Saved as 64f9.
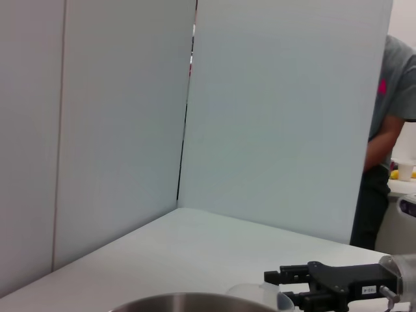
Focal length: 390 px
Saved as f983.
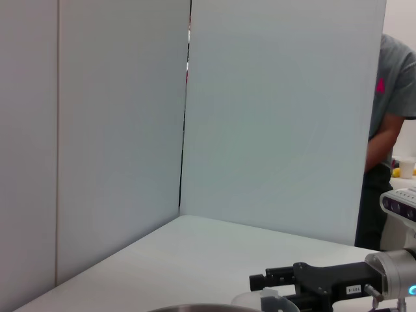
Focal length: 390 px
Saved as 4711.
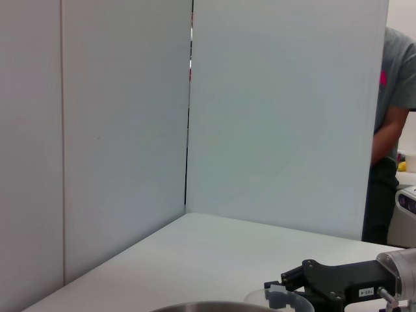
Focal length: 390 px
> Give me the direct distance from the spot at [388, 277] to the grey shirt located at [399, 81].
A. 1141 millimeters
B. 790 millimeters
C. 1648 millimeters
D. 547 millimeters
A
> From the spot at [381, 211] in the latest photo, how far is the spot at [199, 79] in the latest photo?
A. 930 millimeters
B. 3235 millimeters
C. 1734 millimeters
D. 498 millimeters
A
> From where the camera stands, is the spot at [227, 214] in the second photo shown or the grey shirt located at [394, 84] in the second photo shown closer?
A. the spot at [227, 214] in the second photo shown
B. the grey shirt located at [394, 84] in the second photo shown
A
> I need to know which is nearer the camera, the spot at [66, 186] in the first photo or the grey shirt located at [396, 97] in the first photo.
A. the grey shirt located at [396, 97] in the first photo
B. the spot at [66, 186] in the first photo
B
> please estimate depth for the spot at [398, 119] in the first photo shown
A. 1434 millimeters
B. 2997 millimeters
A
